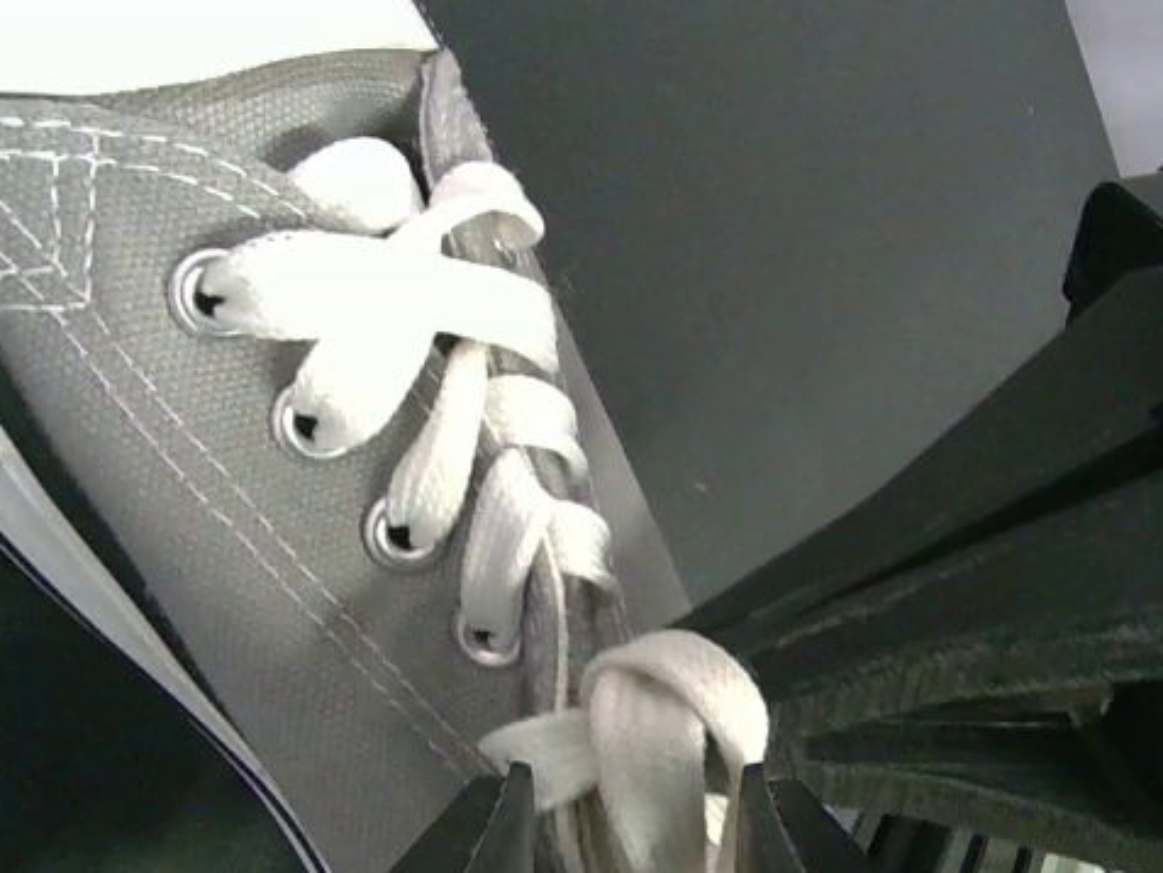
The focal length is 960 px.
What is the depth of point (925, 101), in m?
0.348
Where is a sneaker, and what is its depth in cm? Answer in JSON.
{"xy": [201, 306], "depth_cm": 9.8}
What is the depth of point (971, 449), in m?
0.106
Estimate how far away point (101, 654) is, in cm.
12.6
